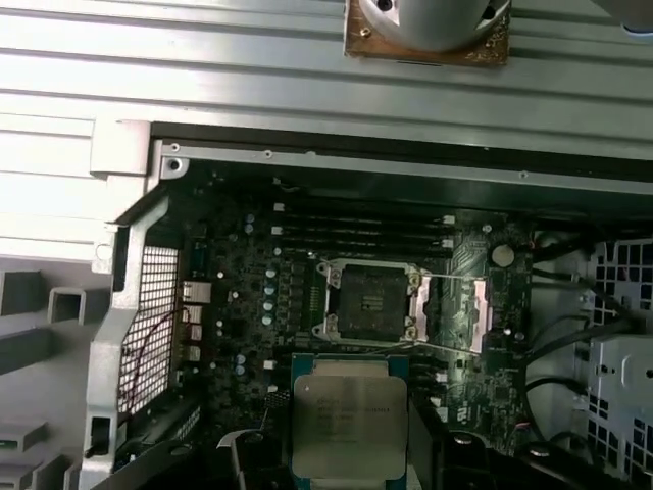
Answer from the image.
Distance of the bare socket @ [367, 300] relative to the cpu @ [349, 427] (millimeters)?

213 millimetres

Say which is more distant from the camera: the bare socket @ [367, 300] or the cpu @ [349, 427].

the bare socket

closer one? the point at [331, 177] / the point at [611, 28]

the point at [331, 177]

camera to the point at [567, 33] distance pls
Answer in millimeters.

395 millimetres

